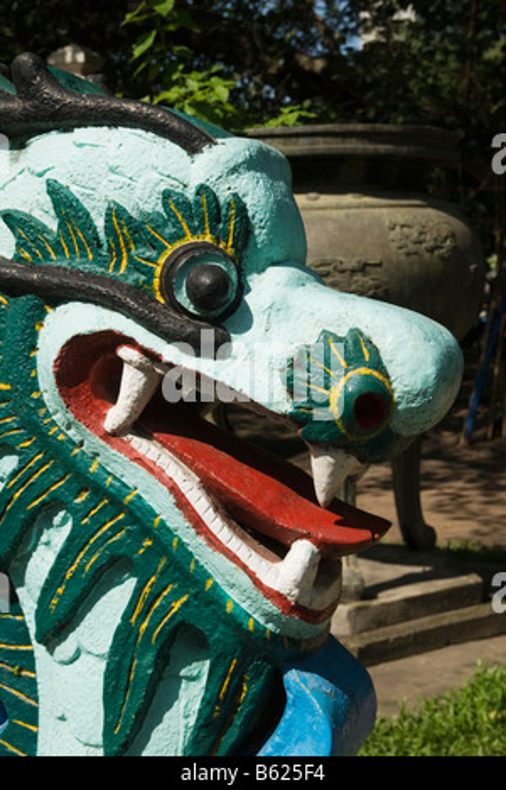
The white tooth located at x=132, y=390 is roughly 4 cm across.
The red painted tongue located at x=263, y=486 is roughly 8 cm across.
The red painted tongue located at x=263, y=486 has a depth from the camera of 177 cm.
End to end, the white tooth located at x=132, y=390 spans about 9 cm.
